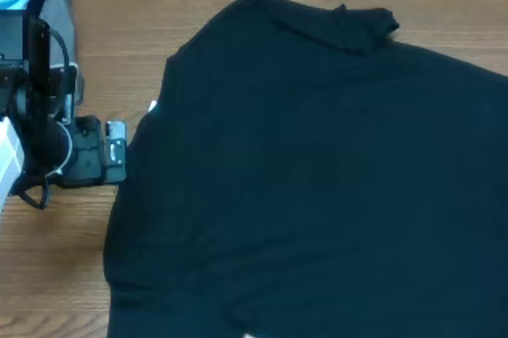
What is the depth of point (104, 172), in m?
0.744
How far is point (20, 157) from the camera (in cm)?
56.0
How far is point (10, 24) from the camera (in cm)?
62.3
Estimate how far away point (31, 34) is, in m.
0.646
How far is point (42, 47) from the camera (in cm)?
65.5
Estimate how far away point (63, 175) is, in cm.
72.6
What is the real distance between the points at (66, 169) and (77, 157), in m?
0.016
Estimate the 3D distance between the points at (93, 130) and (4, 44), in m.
0.136
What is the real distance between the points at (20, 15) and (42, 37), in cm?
3.5
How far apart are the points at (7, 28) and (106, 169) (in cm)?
17.6
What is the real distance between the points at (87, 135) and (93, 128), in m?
0.009
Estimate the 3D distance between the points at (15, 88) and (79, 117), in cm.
18.0
